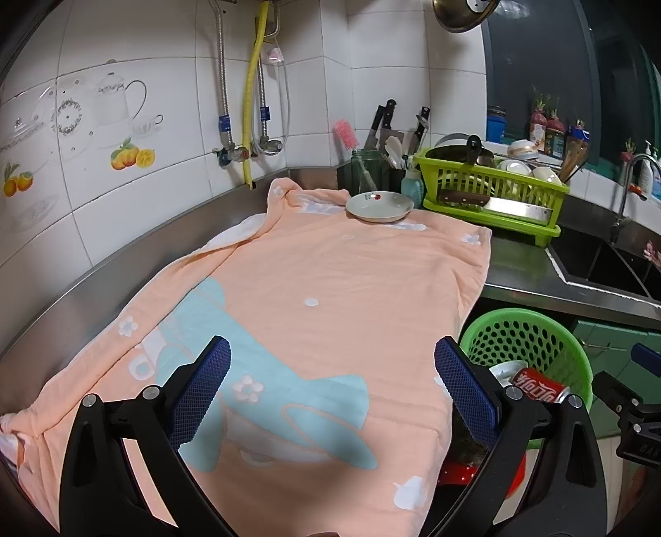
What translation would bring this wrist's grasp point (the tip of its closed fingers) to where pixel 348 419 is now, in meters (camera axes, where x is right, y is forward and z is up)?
(0.017, 0.095, -0.120)

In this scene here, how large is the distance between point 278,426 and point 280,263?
32.0 cm

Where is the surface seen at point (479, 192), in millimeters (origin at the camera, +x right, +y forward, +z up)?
(352, 518, 179)

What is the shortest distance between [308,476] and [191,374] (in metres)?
0.183

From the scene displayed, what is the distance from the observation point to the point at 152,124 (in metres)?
0.343

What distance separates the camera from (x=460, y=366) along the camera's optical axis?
0.084m

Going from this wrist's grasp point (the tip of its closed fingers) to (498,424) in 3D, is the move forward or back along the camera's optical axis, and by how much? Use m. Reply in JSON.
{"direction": "back", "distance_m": 0.075}

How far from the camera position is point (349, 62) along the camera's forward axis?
693mm

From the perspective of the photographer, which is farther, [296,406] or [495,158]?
[495,158]

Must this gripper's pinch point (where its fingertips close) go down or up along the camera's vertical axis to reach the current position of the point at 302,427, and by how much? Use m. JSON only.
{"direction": "down", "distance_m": 0.128}

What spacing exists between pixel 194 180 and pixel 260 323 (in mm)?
364

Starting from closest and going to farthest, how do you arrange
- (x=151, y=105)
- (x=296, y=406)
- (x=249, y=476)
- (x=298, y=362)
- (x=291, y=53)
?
(x=249, y=476), (x=296, y=406), (x=298, y=362), (x=151, y=105), (x=291, y=53)

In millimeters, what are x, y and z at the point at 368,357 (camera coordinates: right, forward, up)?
(44, 294, -109)

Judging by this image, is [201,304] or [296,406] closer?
[296,406]

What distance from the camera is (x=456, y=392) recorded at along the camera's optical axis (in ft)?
0.275

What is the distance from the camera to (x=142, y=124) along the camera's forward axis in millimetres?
322

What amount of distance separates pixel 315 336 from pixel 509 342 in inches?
15.03

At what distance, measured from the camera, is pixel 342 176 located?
0.743 metres

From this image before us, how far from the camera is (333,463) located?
0.185m

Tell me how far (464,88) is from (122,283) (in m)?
1.062

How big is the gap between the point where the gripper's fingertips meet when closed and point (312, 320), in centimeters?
22.8

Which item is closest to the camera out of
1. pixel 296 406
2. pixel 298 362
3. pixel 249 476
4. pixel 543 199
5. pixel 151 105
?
pixel 249 476

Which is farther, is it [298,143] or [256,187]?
[298,143]

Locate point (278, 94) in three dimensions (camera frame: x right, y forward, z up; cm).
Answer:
(-16.5, 64.0, 52.7)

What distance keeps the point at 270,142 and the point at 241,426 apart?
0.635m

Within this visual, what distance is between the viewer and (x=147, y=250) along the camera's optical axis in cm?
38.6

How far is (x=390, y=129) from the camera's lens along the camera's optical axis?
0.794m
